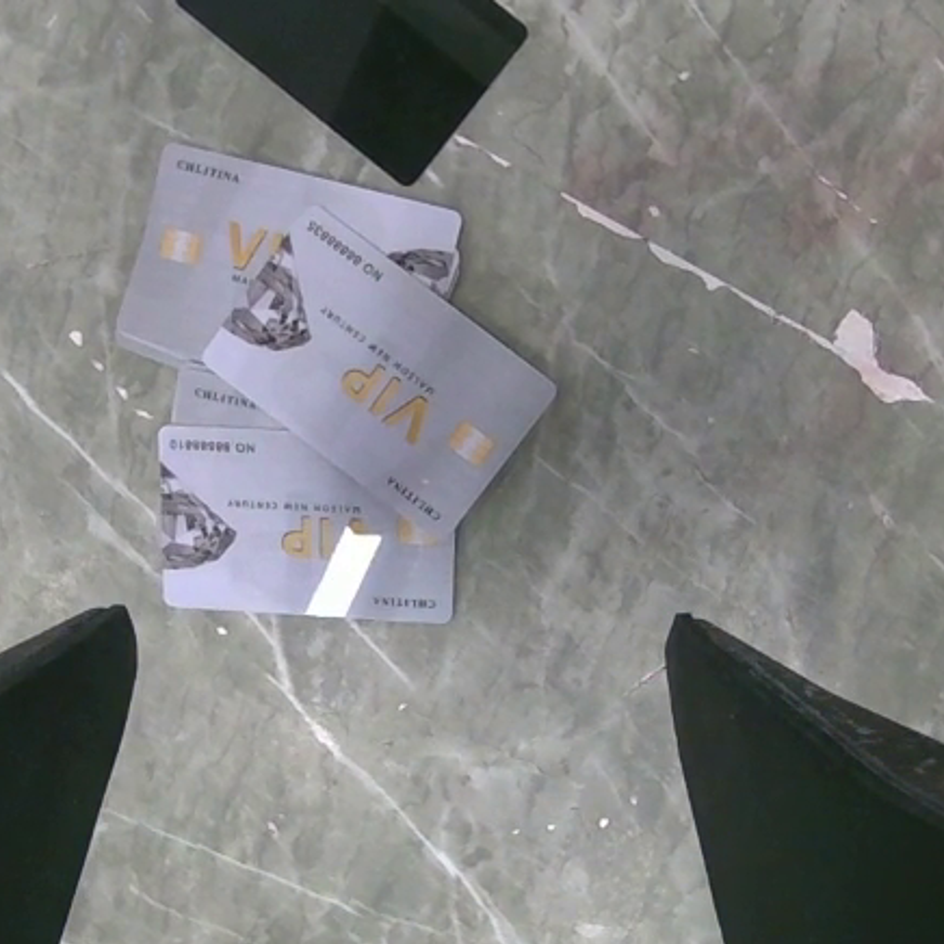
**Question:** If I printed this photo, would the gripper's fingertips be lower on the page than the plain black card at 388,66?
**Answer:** Yes.

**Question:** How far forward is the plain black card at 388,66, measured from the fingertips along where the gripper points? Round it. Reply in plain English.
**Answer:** Along the tool axis, the plain black card at 388,66 sits beyond the tool tip by 0.18 m.

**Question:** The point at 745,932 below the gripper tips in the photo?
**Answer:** Yes.

